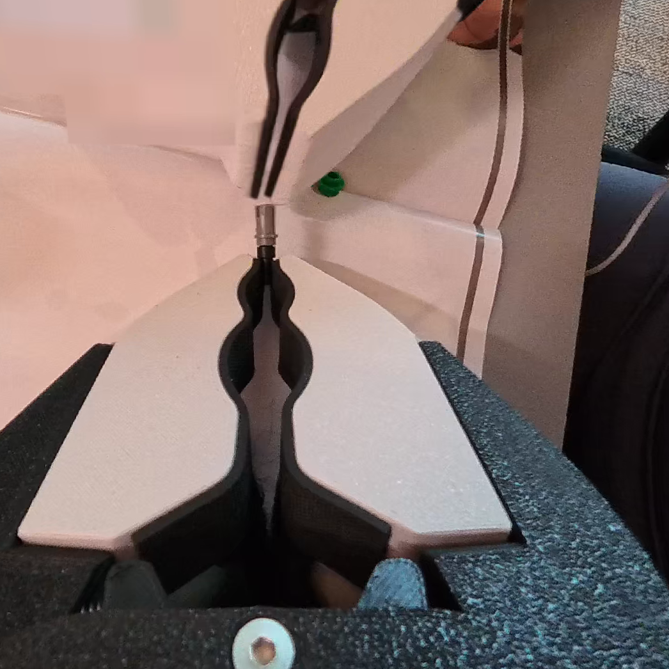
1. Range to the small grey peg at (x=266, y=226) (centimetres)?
roughly 13.2 cm
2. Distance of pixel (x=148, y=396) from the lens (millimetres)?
roughly 82 mm
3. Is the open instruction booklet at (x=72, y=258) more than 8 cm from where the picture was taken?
yes
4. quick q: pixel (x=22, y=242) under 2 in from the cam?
no
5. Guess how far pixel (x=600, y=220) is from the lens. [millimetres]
roughly 311 mm
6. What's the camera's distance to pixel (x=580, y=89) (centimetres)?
roughly 18.0 cm
